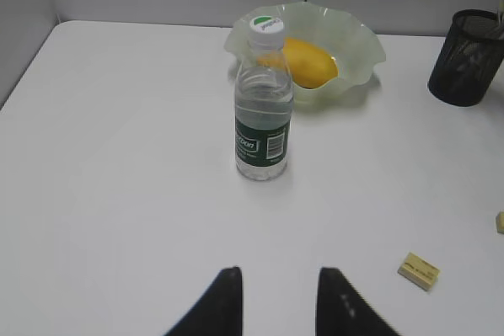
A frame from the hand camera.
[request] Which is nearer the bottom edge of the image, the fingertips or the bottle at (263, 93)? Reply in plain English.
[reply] The fingertips are nearer the bottom of the image than the bottle at (263, 93).
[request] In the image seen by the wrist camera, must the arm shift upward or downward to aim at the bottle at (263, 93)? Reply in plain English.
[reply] That's a move up.
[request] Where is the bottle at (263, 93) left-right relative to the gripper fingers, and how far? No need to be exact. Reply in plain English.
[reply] My estimate is 1 centimetre to the left.
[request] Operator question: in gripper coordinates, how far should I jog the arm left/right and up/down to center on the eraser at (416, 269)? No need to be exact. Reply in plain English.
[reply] It's 13 centimetres to the right and 14 centimetres down in the gripper's frame.
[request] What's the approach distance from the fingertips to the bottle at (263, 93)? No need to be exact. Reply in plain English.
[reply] Still 29 centimetres.
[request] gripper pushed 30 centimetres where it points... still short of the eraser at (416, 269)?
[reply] no
